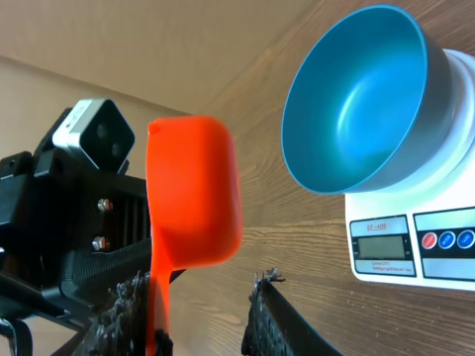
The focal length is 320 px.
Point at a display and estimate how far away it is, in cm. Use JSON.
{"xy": [379, 246], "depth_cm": 31.6}
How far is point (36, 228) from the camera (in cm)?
13.5
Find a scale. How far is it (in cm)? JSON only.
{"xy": [436, 225], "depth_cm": 26.7}
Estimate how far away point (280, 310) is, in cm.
7.2
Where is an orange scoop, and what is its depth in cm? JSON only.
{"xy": [194, 199], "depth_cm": 9.4}
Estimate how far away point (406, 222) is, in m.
0.292
